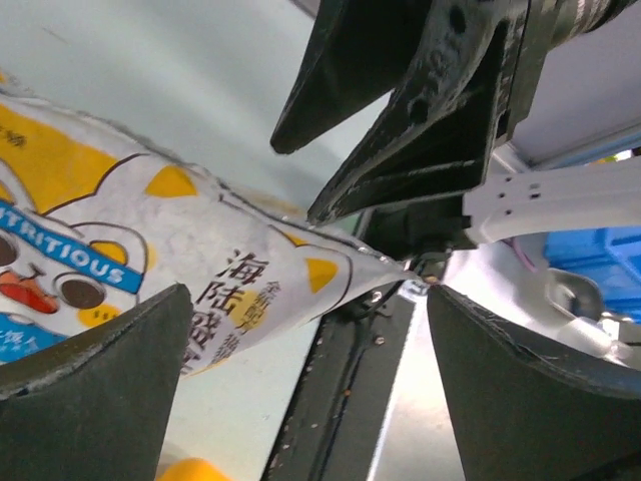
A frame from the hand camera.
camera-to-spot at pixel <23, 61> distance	0.400 metres.
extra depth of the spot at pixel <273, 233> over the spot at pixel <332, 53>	0.039 metres.
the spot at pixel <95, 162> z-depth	0.182 metres.
